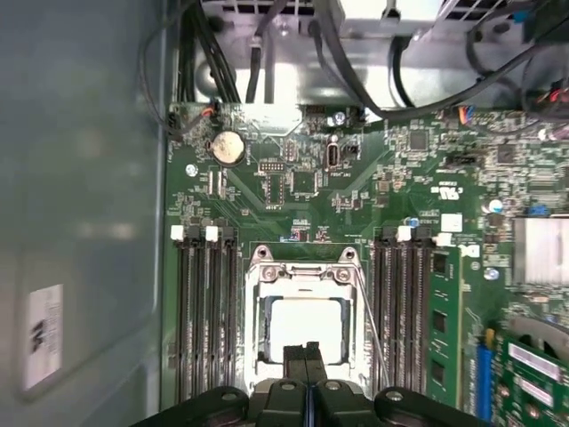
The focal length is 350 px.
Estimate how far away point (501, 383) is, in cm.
20.4
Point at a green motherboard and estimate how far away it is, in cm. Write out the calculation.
Pixel: (423, 195)
Edges: (364, 388), (369, 118)
Size in the image = sqrt((369 - 364)^2 + (388 - 118)^2) = 270 px
Real size ≈ 17.2 cm
Distance from the camera = focal length * real size / size in the image = 350 * 17.2 / 270 = 22.3 cm
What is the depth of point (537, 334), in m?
0.182
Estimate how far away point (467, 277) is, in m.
0.227
